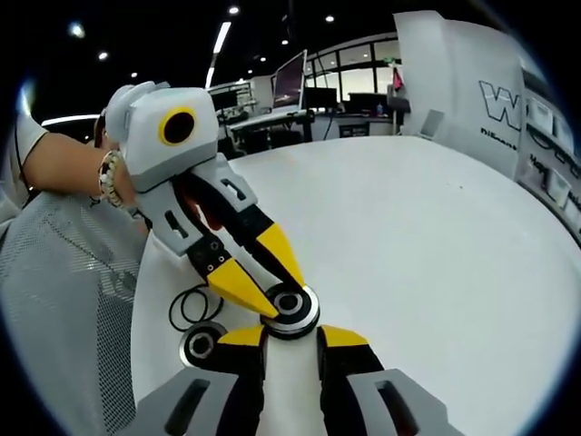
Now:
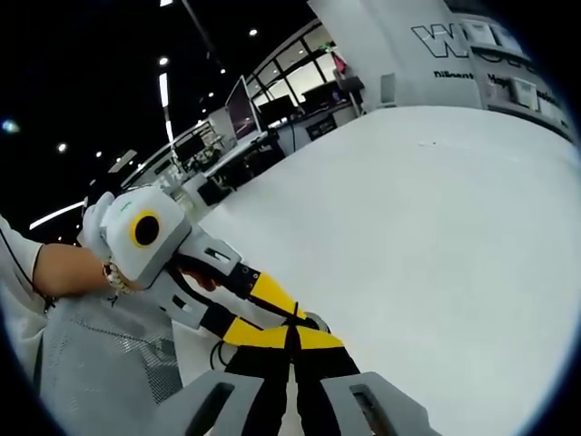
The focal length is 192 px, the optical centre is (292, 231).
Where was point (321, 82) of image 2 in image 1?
[372, 90]
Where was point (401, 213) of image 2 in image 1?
[413, 233]
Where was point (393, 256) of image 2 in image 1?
[395, 270]
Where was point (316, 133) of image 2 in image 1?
[347, 134]
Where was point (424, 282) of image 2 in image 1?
[418, 306]
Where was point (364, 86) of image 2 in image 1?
[410, 111]
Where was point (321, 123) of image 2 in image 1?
[356, 126]
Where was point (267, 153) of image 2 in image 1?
[292, 133]
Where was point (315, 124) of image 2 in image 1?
[349, 126]
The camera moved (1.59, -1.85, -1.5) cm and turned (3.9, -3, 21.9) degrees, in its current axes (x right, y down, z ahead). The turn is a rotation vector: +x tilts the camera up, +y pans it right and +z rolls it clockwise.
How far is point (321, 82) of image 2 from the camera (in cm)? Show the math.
Same point in image 1: (372, 90)
Lens distortion: too large to triangulate
Depth by eye ≈ 242.5 cm
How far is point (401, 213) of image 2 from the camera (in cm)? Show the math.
Same point in image 1: (413, 233)
Lens distortion: too large to triangulate
Depth by eye ≈ 20.9 cm
